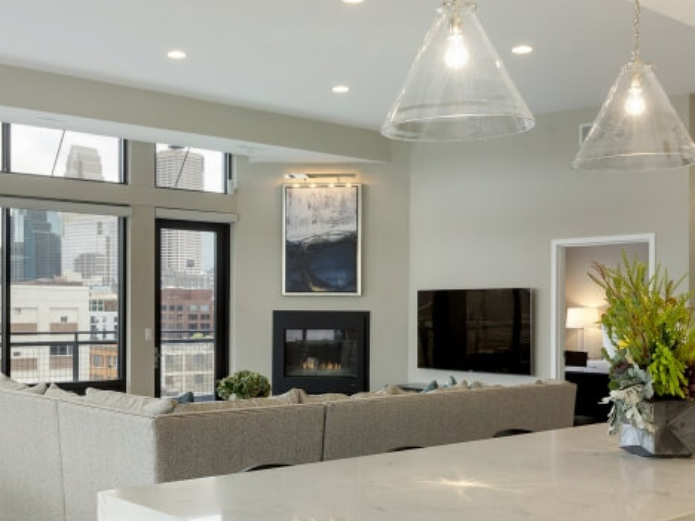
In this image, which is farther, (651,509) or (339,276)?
(339,276)

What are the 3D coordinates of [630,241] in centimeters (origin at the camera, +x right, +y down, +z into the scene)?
(227, -14, 777)

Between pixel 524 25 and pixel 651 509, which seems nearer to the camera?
pixel 651 509

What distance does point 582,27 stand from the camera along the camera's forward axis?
591cm

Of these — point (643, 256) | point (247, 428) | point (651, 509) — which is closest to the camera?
point (651, 509)

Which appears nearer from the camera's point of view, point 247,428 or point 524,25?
point 247,428

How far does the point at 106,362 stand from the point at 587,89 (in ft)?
15.5

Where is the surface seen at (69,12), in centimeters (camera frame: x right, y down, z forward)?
(-163, -143, 540)

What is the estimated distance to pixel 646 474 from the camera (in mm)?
2353

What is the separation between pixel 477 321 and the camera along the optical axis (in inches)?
339

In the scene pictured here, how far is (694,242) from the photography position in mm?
7522

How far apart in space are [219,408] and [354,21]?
285 cm

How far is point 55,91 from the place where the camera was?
673 cm

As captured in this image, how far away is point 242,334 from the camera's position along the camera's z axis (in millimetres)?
9055

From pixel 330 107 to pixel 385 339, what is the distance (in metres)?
2.40

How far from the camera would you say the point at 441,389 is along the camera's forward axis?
188 inches

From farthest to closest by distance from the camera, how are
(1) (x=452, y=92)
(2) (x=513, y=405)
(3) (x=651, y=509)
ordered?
(2) (x=513, y=405) > (1) (x=452, y=92) > (3) (x=651, y=509)

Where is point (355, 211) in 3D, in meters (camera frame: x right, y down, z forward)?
(0.06, -0.46, 9.20)

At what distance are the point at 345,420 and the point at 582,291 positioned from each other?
4.46 metres

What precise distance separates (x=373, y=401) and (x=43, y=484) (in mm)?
1598

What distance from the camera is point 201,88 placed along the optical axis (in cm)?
729

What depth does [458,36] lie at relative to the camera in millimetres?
2461

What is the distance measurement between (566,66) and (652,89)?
3867mm
